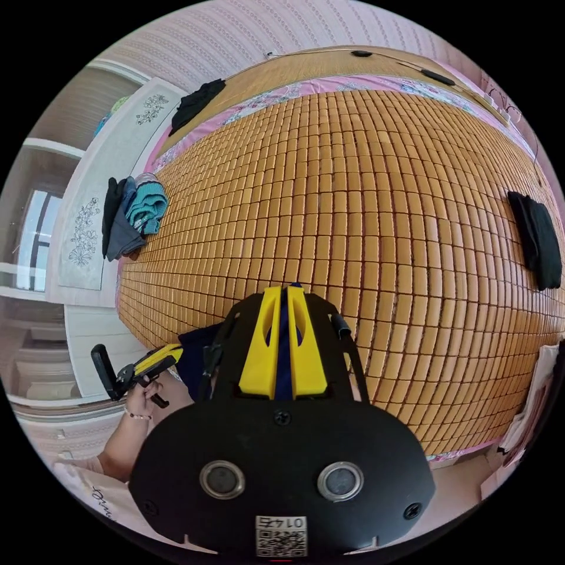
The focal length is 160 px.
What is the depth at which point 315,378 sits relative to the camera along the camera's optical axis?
0.200 ft

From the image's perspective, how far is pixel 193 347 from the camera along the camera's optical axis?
1.042ft

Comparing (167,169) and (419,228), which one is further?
(167,169)

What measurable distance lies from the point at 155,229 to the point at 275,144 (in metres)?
0.475

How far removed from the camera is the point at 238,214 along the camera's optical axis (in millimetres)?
320

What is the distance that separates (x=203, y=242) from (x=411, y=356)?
455mm

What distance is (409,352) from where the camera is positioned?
6.90 inches

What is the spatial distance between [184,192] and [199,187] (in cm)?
8.5

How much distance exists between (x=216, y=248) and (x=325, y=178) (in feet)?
0.851

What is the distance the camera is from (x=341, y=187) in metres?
0.233

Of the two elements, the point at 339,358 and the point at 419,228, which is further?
the point at 419,228

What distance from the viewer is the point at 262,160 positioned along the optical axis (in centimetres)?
30.6

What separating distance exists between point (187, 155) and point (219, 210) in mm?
454

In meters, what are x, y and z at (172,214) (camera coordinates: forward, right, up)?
(0.432, -0.359, 0.240)

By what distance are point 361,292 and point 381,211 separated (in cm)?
12.7

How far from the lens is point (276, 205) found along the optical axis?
28.2cm

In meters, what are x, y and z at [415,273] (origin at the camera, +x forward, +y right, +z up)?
(0.181, 0.179, 0.021)

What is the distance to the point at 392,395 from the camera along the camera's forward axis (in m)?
0.176

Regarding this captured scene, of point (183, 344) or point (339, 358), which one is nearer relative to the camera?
point (339, 358)

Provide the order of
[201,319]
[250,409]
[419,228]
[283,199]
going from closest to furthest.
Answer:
[250,409]
[419,228]
[283,199]
[201,319]

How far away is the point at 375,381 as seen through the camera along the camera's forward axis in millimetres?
190

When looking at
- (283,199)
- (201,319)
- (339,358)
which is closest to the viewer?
(339,358)

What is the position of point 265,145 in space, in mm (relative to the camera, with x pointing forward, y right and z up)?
(305, -43, 343)
